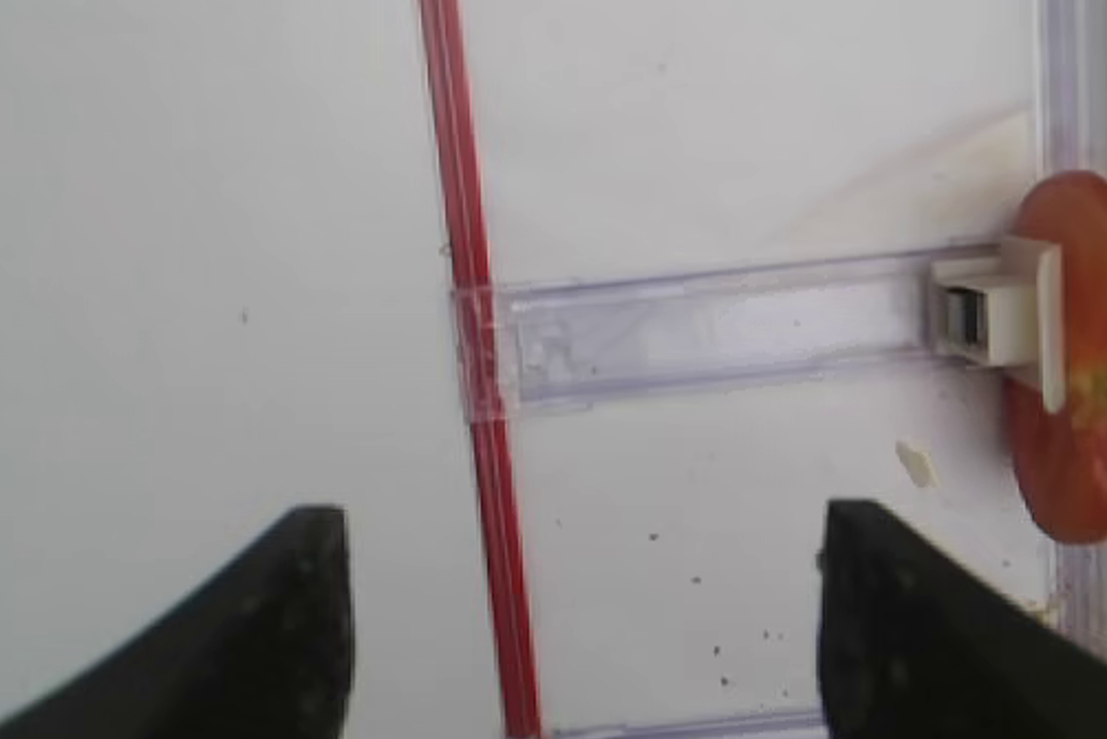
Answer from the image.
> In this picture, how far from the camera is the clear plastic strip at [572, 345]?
31.1 cm.
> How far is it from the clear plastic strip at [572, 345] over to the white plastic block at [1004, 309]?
11.6 cm.
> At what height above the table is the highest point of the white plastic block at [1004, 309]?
4.8 cm.
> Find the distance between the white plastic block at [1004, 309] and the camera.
26.3 cm.
